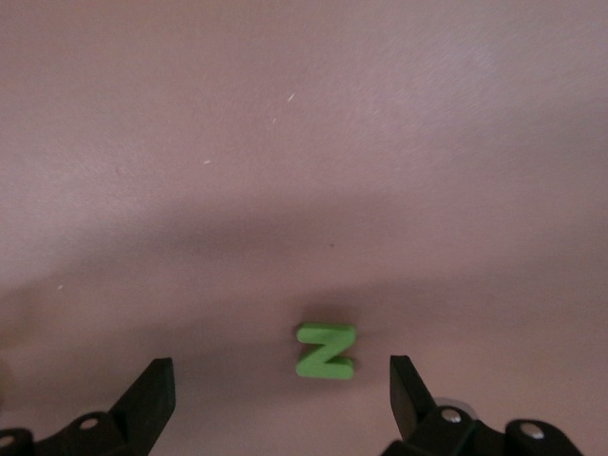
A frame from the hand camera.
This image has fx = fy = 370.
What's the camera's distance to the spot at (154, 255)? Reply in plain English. Roughly 207 millimetres from the viewpoint.
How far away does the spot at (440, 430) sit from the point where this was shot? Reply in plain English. Roughly 97 millimetres.
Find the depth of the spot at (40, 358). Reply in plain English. 224 millimetres, roughly.
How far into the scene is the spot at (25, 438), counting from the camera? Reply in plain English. Roughly 97 millimetres.
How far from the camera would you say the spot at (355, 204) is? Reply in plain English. It's 194 millimetres away.
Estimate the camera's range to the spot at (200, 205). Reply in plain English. It's 200 millimetres away.
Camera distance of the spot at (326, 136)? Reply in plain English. Close to 189 millimetres.
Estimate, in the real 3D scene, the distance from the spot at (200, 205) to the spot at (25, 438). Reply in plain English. Best guess: 125 millimetres.
